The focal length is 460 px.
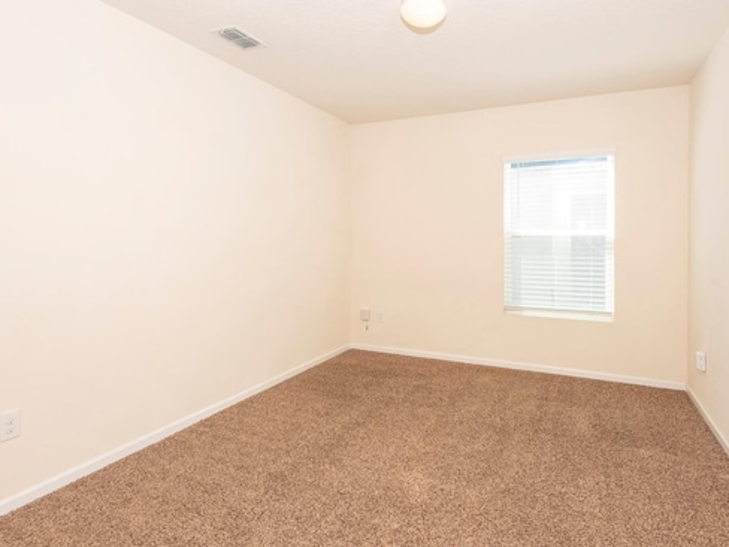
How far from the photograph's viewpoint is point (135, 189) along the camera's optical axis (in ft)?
8.46

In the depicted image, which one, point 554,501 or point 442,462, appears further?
point 442,462

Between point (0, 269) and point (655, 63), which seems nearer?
point (0, 269)

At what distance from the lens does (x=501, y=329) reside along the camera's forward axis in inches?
168

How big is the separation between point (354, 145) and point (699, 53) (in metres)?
2.97

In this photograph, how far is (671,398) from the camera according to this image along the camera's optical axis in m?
3.42

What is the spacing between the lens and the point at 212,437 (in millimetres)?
2820

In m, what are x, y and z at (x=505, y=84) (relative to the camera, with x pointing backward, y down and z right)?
(-3.51, -1.47, 1.10)

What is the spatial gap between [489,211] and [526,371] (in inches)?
58.5

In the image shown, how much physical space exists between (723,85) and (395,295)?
306 centimetres

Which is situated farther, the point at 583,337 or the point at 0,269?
the point at 583,337

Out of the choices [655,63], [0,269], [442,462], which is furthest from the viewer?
[655,63]

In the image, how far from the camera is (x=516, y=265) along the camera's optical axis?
424cm

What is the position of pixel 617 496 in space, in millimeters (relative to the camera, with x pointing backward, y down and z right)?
(-2129, 1022, 1163)

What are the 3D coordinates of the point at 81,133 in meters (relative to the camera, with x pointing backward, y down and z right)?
(-2.28, -0.69, -1.40)

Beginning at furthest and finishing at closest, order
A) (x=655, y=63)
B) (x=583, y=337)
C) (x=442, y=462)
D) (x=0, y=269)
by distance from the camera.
(x=583, y=337) → (x=655, y=63) → (x=442, y=462) → (x=0, y=269)

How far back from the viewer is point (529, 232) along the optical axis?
164 inches

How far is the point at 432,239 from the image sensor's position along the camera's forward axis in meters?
4.52

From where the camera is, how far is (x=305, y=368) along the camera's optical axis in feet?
13.7

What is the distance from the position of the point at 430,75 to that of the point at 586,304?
2.34 meters

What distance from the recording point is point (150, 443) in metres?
2.74

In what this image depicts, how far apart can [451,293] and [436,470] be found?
227 centimetres

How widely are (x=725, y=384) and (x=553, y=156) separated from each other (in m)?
2.18
